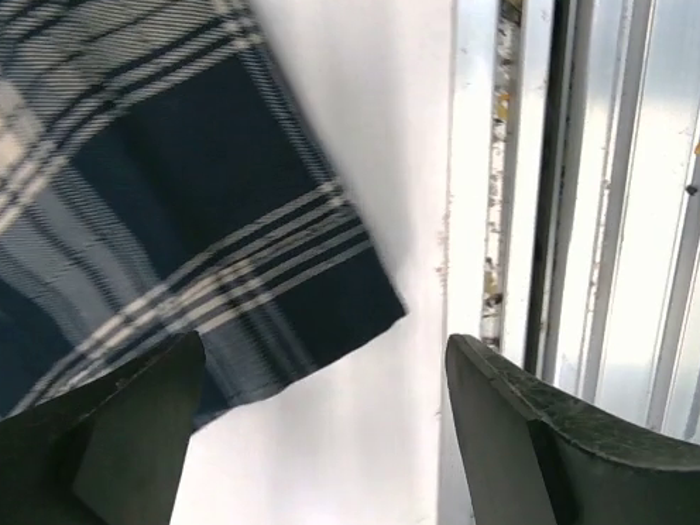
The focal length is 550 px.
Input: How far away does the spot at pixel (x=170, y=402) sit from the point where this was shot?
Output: The range from the camera to the spot at pixel (x=170, y=402) is 0.124 m.
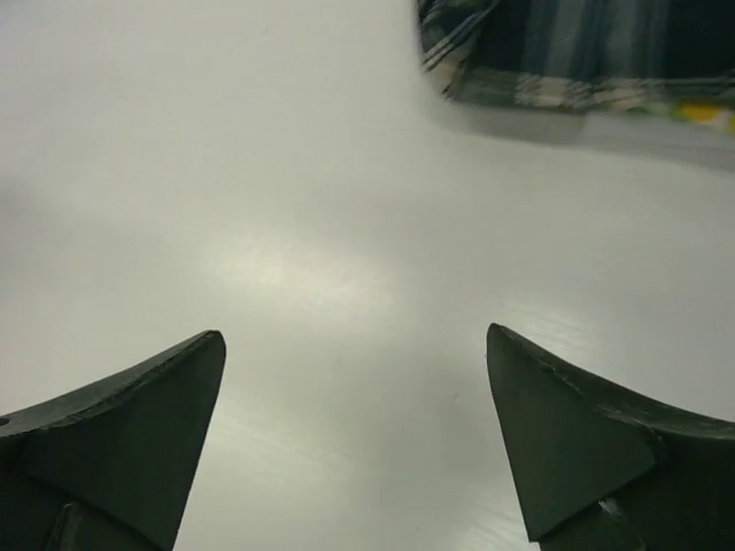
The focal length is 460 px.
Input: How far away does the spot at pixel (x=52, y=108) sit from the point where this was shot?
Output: The range from the camera to the spot at pixel (x=52, y=108) is 0.470 m.
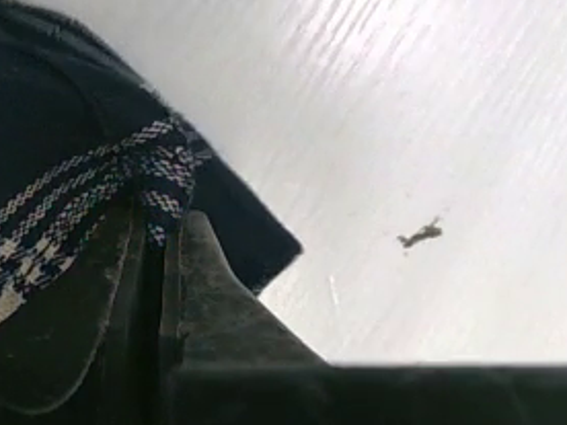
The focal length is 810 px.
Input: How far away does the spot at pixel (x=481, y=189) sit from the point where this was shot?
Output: The range from the camera to the spot at pixel (x=481, y=189) is 0.228 m.
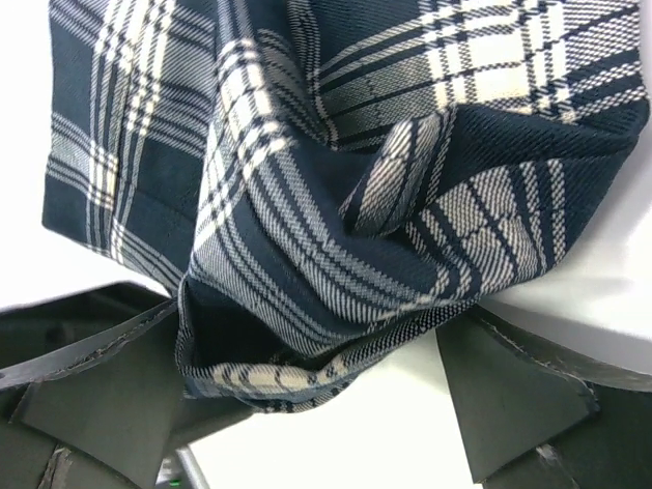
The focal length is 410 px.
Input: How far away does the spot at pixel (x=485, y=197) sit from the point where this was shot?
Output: The range from the camera to the spot at pixel (x=485, y=197) is 0.090 m.
